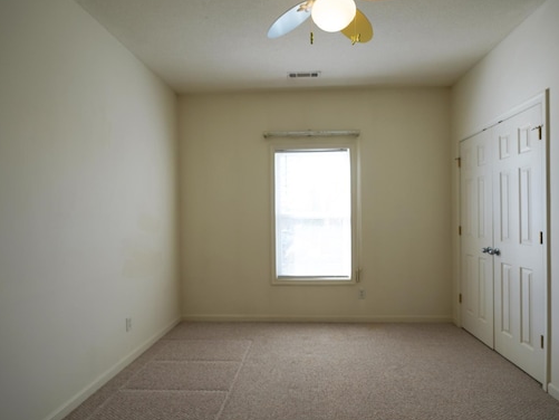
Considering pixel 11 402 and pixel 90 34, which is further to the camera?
pixel 90 34

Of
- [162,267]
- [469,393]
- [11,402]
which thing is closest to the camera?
[11,402]

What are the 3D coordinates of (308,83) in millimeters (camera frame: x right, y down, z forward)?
(342, -1453, 3840)

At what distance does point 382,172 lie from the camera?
3980mm

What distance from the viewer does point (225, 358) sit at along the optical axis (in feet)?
9.88

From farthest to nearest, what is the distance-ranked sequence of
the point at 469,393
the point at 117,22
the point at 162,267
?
1. the point at 162,267
2. the point at 117,22
3. the point at 469,393

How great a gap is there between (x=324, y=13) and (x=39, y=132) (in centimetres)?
179

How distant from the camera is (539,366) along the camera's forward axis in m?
2.36

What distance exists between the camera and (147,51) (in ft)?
10.4

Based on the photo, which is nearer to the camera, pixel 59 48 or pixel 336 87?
pixel 59 48

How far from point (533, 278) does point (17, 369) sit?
3450mm

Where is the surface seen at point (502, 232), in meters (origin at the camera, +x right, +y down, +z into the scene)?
(2.00, 0.21, 2.87)

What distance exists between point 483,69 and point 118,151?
348 centimetres

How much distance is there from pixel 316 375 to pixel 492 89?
300 cm

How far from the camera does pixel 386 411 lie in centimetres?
209

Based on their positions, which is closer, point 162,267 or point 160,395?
point 160,395

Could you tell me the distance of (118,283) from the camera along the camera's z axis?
2.85 m

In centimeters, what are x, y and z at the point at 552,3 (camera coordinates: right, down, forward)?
(191, -143, 226)

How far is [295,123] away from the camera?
4.09m

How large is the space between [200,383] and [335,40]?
3.02 meters

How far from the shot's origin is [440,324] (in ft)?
12.4

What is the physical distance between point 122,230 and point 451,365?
3042mm

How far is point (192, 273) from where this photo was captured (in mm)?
4172
